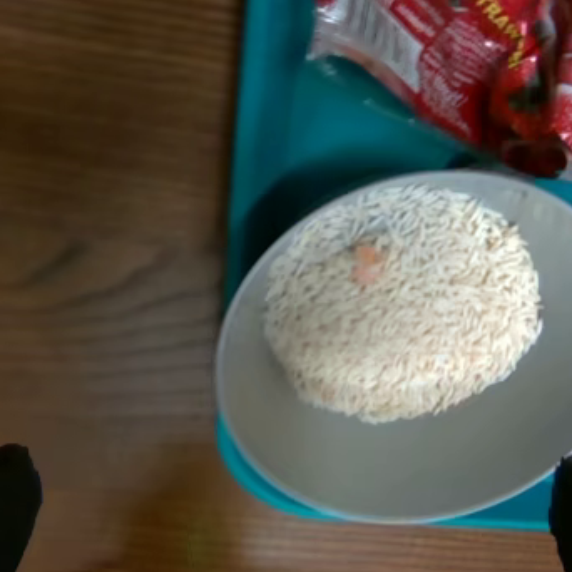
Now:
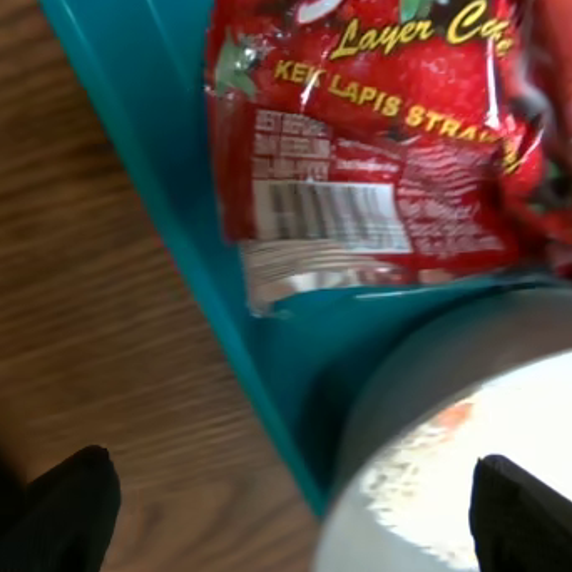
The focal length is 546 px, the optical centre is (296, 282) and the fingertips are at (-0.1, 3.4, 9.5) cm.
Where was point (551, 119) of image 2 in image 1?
[553, 43]
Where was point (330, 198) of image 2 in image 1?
[385, 23]
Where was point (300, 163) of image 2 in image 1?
out of view
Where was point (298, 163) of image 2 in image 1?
out of view
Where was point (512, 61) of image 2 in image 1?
out of view
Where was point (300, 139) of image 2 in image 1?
out of view
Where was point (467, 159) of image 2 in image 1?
[483, 51]
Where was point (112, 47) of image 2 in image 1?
out of view
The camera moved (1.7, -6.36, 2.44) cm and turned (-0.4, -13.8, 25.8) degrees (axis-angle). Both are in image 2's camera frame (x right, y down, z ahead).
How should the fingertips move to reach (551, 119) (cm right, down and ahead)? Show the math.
Match in image 1: (553, 43)
Lens distortion: small
Without the rotation = (553, 43) rotated by (0.4, 13.8, -25.8) degrees = (575, -124)
Parallax in y = -124 - 119 = -243 px
Pixels from centre = -124 - 282 = -406 px
Depth = (focal length * move down - pixels from centre * move ahead) / parallax = (546 * (-6.36) - (-406) * 2.44) / (-243) = (-3472.56 - (-990.64)) / (-243) = -2481.92 / (-243) = 10.2 cm
Right of the camera = (x - centre x) * depth / focal length = (551 - 296) * 10.2 / 546 = 4.8 cm
Down from the camera = (y - centre y) * depth / focal length = (119 - 282) * 10.2 / 546 = -3.0 cm
Offset = (right, down, depth) - fingertips = (4.8, -3.0, 10.2) - (-0.1, 3.4, 9.5) = (4.9, -6.4, 0.7) cm
Between the fingers? no
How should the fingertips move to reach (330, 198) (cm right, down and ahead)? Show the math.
Match in image 1: (385, 23)
Lens distortion: small
Without the rotation = (385, 23) rotated by (0.4, 13.8, -25.8) degrees = (391, -36)
Parallax in y = -36 - 198 = -234 px
Pixels from centre = -36 - 282 = -318 px
Depth = (focal length * move down - pixels from centre * move ahead) / parallax = (546 * (-6.36) - (-318) * 2.44) / (-234) = (-3472.56 - (-775.92)) / (-234) = -2696.64 / (-234) = 11.5 cm
Right of the camera = (x - centre x) * depth / focal length = (330 - 296) * 11.5 / 546 = 0.7 cm
Down from the camera = (y - centre y) * depth / focal length = (198 - 282) * 11.5 / 546 = -1.8 cm
Offset = (right, down, depth) - fingertips = (0.7, -1.8, 11.5) - (-0.1, 3.4, 9.5) = (0.8, -5.2, 2.0) cm
Between the fingers? no
